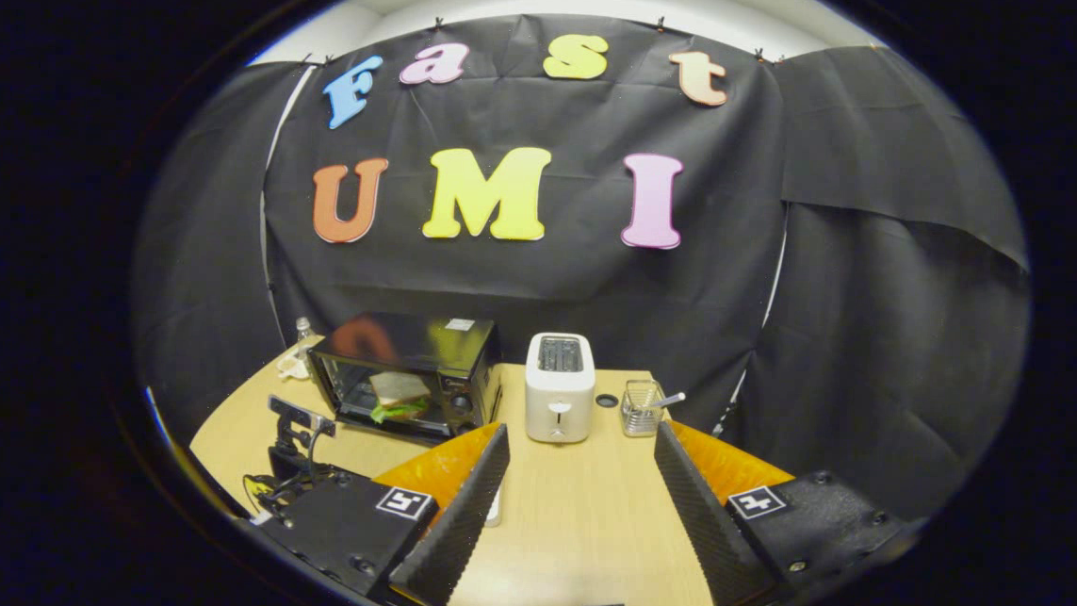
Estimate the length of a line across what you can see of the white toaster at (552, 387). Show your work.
Physical span ≈ 10.7 cm
Endpoints: (526, 387), (594, 387)
Span in the image = 594 − 526 = 68 px
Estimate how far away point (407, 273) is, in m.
0.800
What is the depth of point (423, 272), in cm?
80.3
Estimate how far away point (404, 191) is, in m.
0.731
